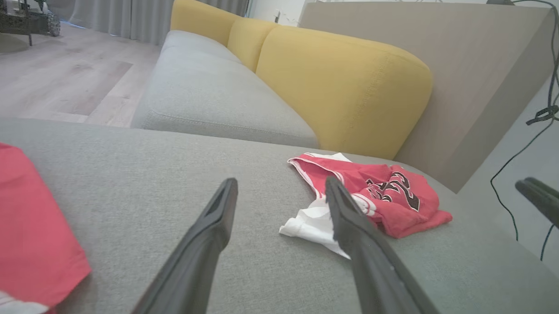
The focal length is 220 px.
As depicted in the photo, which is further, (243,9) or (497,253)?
(243,9)

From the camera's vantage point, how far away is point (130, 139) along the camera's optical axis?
0.350 m

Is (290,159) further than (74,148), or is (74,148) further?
(290,159)

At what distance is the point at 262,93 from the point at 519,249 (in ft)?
2.880

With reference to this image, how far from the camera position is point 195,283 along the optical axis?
0.196 feet

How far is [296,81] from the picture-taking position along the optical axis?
41.70 inches

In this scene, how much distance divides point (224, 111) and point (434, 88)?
29.33 inches

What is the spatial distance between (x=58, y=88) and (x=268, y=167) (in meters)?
1.507

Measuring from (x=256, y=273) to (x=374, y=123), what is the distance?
66.9 cm

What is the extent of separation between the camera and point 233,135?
63.0cm

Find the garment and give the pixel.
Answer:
[390,196]

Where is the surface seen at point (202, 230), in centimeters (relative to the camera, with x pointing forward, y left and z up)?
(7.3, 2.6, -2.5)

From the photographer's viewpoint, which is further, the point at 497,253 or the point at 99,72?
the point at 99,72

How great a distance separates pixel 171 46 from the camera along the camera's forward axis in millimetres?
1424

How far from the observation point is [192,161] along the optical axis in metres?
0.335

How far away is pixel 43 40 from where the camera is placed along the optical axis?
6.082 ft

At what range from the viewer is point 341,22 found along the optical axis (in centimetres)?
131.7

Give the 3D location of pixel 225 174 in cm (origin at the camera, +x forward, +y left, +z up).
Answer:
(32.7, 7.9, -2.7)
